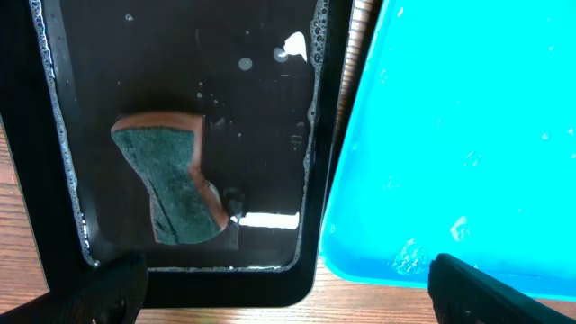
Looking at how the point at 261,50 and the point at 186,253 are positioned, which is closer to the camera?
the point at 261,50

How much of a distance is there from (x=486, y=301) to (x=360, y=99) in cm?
16.0

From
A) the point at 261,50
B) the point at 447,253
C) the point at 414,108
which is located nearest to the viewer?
the point at 261,50

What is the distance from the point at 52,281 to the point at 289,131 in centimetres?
19.8

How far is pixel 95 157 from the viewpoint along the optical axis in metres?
0.206

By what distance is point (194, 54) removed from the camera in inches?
7.42

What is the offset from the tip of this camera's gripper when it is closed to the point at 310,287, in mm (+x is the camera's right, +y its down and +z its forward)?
(18, 65, 136)

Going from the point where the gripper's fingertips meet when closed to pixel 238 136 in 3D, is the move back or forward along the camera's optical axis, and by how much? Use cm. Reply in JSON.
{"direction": "forward", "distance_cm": 11.6}

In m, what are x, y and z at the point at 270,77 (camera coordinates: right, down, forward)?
(-0.013, -0.058, 0.198)

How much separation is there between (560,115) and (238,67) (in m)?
0.257

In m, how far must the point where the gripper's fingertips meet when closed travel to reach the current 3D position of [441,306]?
0.049

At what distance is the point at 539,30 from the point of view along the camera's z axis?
0.676 ft

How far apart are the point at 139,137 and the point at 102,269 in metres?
0.127

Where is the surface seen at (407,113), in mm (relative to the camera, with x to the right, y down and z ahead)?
(90, -37, 222)

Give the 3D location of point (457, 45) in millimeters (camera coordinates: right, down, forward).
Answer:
(120, -83, 205)

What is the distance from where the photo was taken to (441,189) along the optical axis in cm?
25.0

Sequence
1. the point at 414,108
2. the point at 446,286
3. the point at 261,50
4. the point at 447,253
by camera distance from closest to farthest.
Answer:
the point at 446,286
the point at 261,50
the point at 414,108
the point at 447,253

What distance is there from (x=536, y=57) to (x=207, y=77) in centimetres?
23.9

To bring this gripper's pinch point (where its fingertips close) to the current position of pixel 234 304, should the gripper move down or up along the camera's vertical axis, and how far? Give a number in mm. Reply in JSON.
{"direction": "down", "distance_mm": 81}

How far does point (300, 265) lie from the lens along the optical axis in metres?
0.249

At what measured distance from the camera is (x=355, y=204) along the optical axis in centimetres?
24.8

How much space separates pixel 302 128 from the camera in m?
0.212

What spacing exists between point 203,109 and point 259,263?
13.9 cm

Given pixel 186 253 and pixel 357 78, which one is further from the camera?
pixel 186 253

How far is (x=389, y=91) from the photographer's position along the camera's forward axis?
214 millimetres

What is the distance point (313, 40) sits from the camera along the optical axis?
0.191m

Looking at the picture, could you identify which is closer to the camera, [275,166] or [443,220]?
[275,166]
